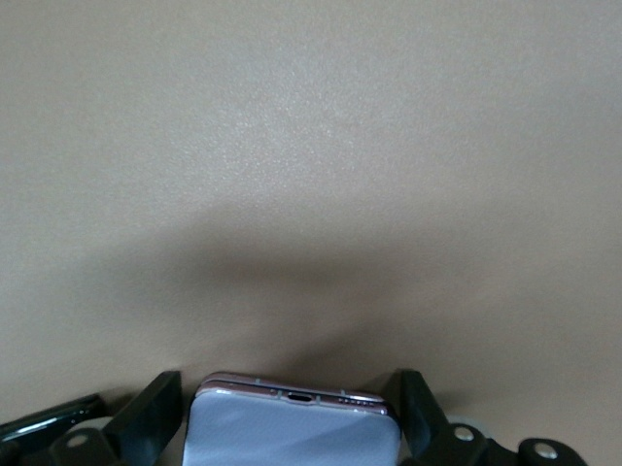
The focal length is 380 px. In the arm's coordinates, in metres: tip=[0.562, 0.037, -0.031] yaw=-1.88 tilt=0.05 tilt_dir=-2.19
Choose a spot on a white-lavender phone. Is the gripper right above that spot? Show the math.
White-lavender phone: pixel (296, 427)
Spot straight below the gripper: (290, 379)
Error right in the picture ≈ 0.003 m
Error up in the picture ≈ 0.001 m
Picture right, in the arm's axes = (cos(yaw), sin(yaw)) = (cos(-1.88), sin(-1.88)) = (-0.304, -0.953)
Picture up, in the arm's axes = (-sin(yaw), cos(yaw)) = (0.953, -0.304)
Move = error right × picture right + error up × picture up = 0.003 × (-0.304, -0.953) + 0.001 × (0.953, -0.304) = (0.000, -0.003) m
Goal = tip + move = (0.562, 0.037) + (0.000, -0.003) = (0.562, 0.034) m
Length of the move = √(0.000² + (-0.003)²) = 0.003 m
Lined up (within 0.02 m)? 0.003 < 0.02, so yes
